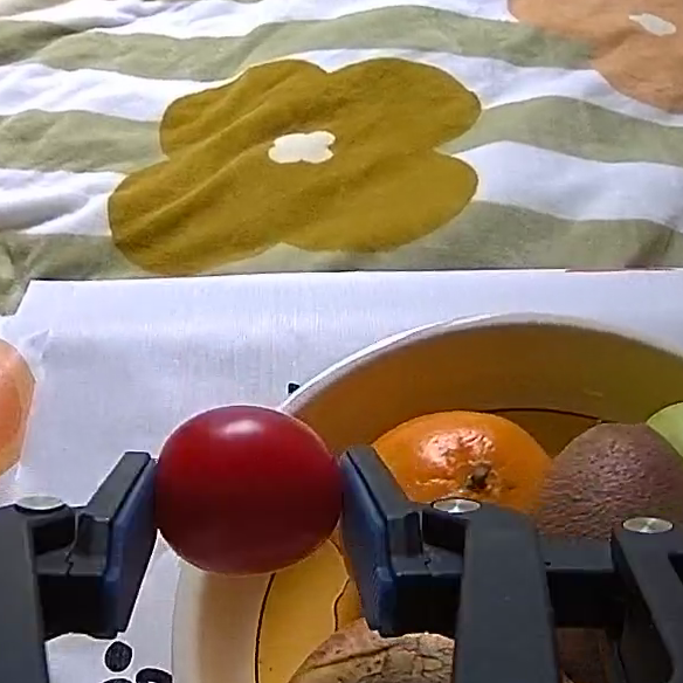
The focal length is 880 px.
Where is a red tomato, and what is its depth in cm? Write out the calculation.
Location: (252, 488)
Opposite edges: (249, 406), (249, 574)
Apparent size = 574 − 406 = 168 px
Real size ≈ 2.8 cm
Distance = focal length × real size ÷ apparent size = 880 × 2.8 ÷ 168 = 14.7 cm
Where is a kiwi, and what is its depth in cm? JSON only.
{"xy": [608, 483], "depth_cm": 18.0}
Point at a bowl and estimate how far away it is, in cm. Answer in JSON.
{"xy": [502, 344], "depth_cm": 25.9}
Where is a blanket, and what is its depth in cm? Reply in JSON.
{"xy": [149, 47], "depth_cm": 78.4}
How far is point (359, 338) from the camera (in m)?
0.308
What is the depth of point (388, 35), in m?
0.752
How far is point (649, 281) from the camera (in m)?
0.323
